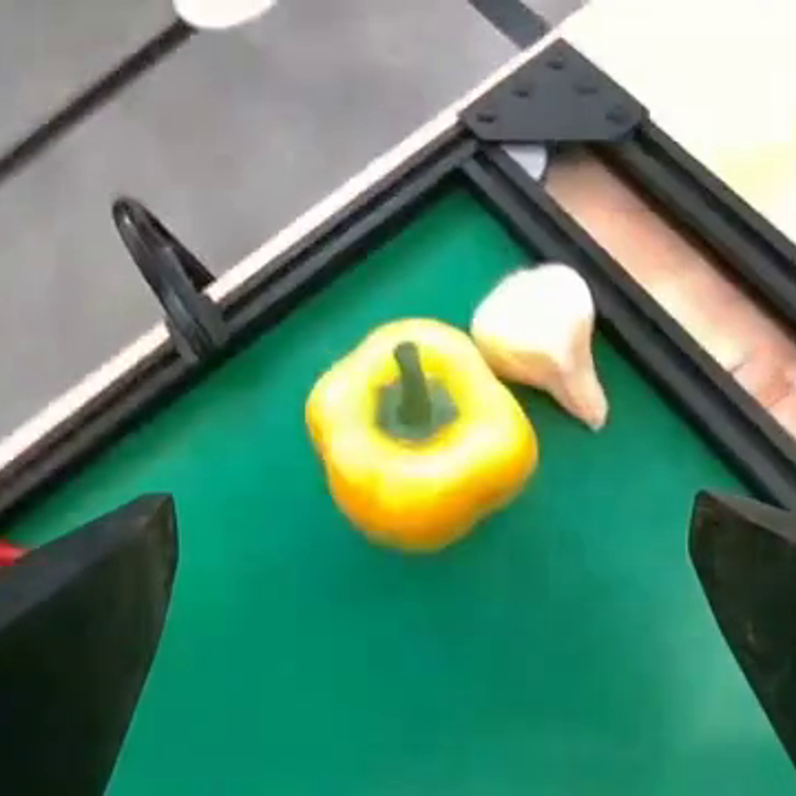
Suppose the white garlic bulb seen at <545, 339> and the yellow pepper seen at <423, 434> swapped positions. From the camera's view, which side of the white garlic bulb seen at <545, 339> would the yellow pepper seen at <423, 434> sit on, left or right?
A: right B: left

A

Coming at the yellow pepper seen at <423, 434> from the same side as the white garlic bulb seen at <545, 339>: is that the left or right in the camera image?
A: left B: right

B

